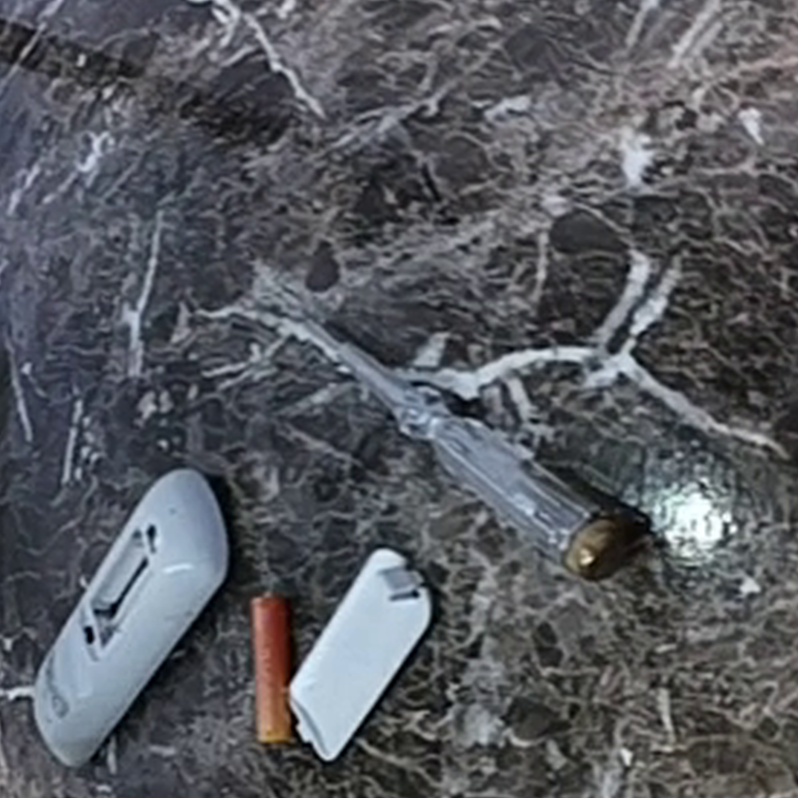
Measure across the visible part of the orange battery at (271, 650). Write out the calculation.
Physical size ≈ 4.3 cm
Endpoints: (270, 595), (275, 743)
Size in the image = √((275 − 270)² + (743 − 595)²) = 148 px
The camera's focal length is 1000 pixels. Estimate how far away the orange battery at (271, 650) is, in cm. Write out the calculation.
Depth = focal length × physical size ÷ size in the image = 1000 × 4.3 ÷ 148 = 29.1 cm
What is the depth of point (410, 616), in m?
0.247
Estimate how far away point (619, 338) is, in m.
0.214
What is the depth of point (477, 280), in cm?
25.0
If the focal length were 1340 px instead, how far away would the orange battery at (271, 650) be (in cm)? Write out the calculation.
Depth = focal length × physical size ÷ size in the image = 1340 × 4.3 ÷ 148 = 38.9 cm
